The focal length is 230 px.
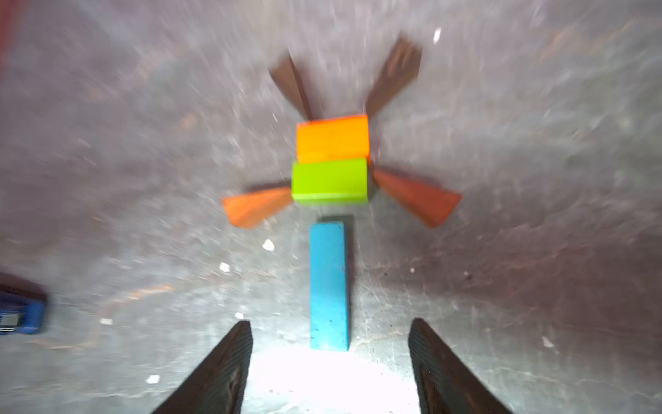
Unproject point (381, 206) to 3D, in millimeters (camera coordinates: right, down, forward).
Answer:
(47, 3, 202)

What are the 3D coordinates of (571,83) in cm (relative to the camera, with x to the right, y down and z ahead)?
(19.6, -8.9, 18.6)

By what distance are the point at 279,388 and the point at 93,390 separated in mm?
198

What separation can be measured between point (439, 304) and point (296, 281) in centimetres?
11.7

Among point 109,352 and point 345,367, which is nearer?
point 345,367

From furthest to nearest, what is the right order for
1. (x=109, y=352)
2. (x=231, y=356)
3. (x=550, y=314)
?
(x=109, y=352), (x=550, y=314), (x=231, y=356)

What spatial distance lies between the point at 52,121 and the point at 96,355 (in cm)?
30.4

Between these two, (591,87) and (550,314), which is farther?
(591,87)

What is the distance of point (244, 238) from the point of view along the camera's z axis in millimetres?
224

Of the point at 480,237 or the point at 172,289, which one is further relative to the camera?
the point at 172,289

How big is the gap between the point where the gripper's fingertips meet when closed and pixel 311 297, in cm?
9.4

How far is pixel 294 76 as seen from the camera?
0.690 ft

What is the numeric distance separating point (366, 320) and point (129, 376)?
0.771ft

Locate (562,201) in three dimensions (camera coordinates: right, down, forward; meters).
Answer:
(0.175, -0.001, 0.172)

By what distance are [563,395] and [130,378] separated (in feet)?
1.157

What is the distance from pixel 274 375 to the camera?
19.4 centimetres

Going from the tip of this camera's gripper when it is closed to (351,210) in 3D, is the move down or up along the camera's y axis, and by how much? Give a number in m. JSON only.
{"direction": "up", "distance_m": 0.044}

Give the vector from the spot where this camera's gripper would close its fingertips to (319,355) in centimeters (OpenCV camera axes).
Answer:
(-0.7, 6.6, 9.5)

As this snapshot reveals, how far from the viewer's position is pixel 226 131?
254mm

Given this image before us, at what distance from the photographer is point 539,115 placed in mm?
187

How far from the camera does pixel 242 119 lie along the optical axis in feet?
0.826

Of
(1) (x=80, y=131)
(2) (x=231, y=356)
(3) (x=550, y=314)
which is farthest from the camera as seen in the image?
(1) (x=80, y=131)

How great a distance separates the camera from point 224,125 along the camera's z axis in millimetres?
256

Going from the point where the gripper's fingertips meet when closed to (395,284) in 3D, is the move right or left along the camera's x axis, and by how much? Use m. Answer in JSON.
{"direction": "right", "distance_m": 0.055}

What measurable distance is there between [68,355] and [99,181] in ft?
0.583

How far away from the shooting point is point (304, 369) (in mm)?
191

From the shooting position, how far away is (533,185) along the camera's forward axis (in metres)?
0.179
